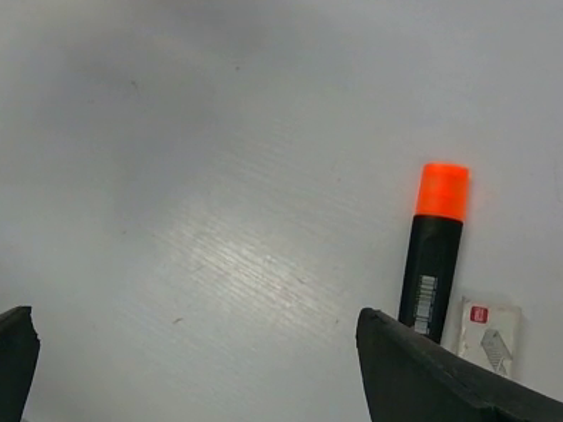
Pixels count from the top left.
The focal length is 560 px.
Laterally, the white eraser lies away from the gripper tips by 15 cm to the right.
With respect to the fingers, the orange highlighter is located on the right.
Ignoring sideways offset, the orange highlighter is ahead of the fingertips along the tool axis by 13 cm.
